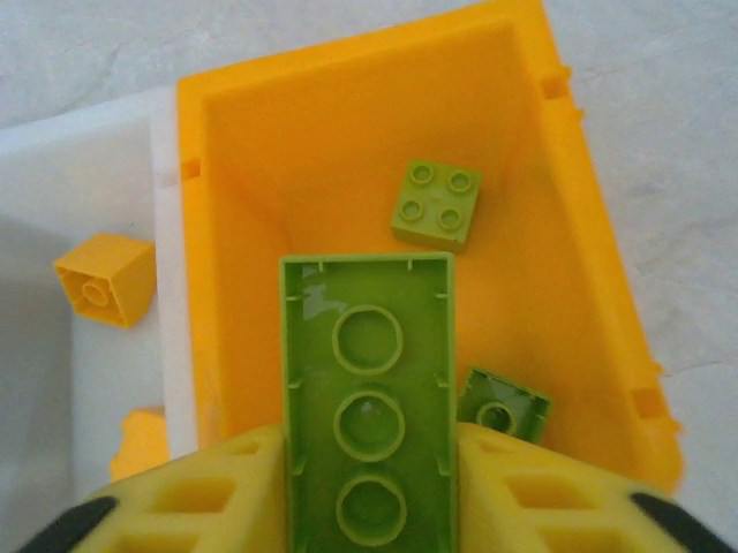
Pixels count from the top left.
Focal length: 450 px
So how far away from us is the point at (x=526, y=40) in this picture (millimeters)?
133 mm
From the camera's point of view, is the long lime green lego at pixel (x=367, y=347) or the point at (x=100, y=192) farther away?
the point at (x=100, y=192)
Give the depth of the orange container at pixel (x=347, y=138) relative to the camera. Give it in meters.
0.178 m
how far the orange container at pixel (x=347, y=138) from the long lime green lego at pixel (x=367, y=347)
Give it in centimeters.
11.4 cm
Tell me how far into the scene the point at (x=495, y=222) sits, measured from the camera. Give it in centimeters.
19.6 cm
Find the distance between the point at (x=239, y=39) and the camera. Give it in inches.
9.7 in
